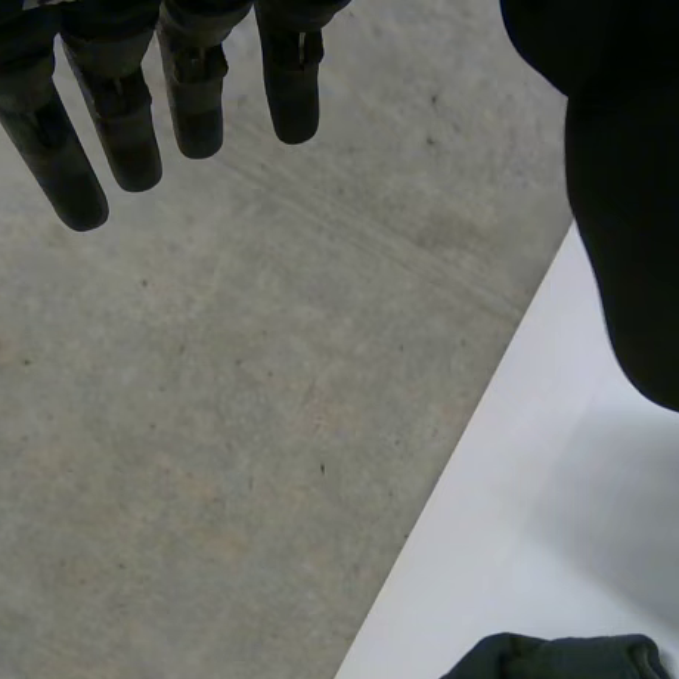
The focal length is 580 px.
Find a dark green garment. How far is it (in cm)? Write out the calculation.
Location: (551, 670)
Endpoints: (449, 670), (667, 670)
Size in the image = 667 - 449 = 218 px
True size ~ 8.9 cm
Depth = focal length * true size / size in the image = 580 * 8.9 / 218 = 23.7 cm
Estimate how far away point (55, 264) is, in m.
0.502
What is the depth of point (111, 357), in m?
0.508
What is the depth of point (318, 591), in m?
0.527
